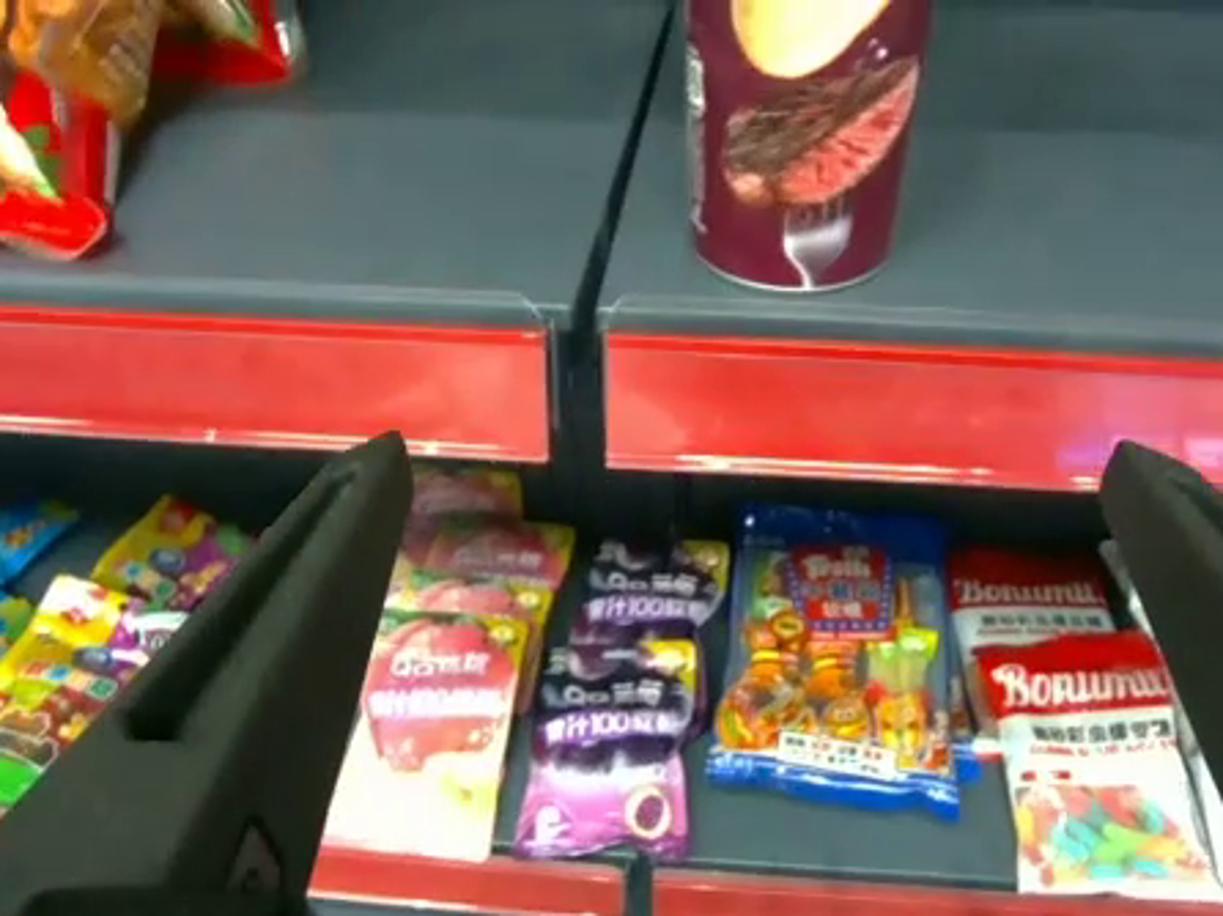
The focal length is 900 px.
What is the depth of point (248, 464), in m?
0.749
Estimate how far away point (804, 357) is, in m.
0.257
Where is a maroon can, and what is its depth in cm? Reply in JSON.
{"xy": [810, 138], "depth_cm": 23.9}
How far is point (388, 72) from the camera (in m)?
0.394
